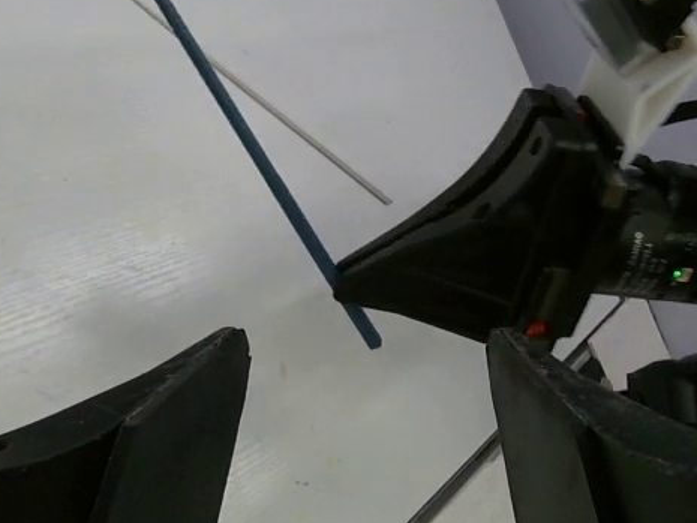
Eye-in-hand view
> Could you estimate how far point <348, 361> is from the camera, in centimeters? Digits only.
40.3
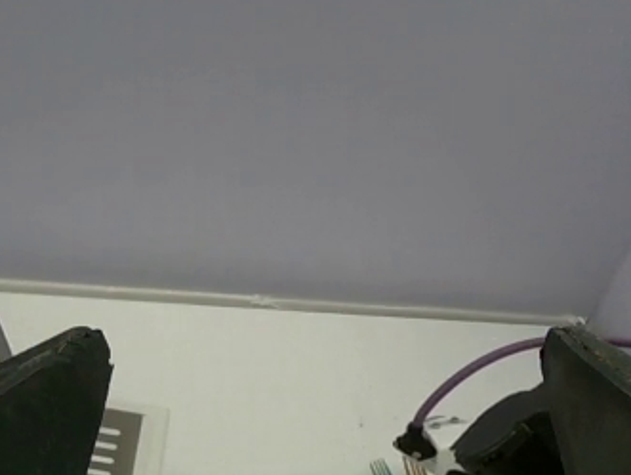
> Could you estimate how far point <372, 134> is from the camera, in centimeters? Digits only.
84.2
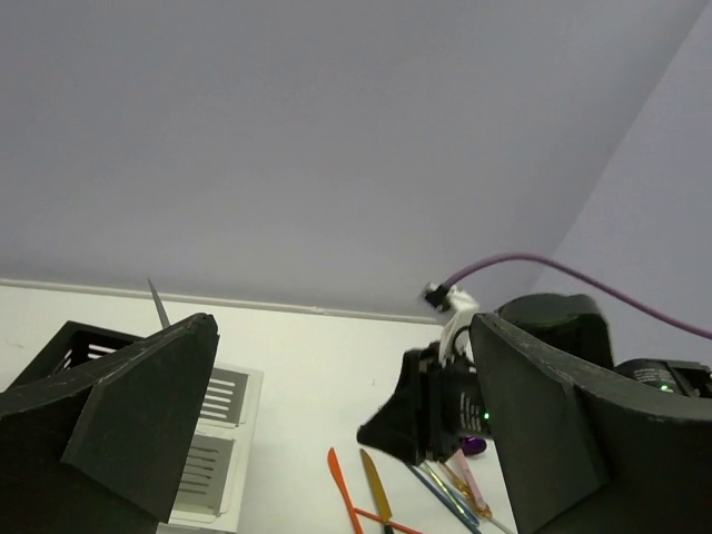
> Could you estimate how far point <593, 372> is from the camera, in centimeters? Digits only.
9.1
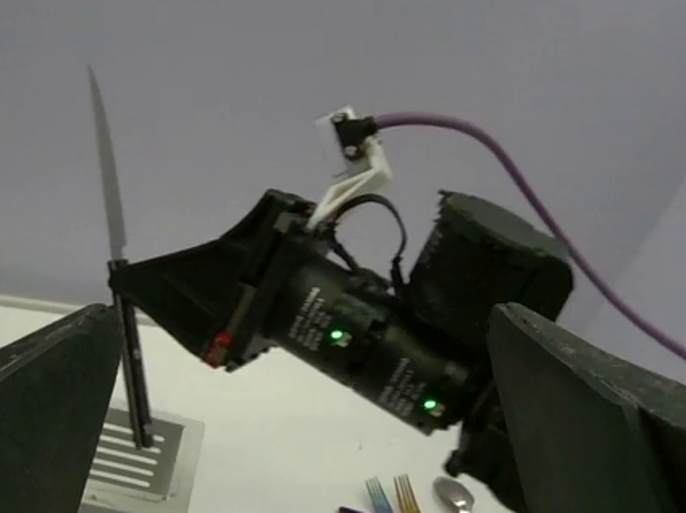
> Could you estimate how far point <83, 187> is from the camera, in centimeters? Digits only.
73.0
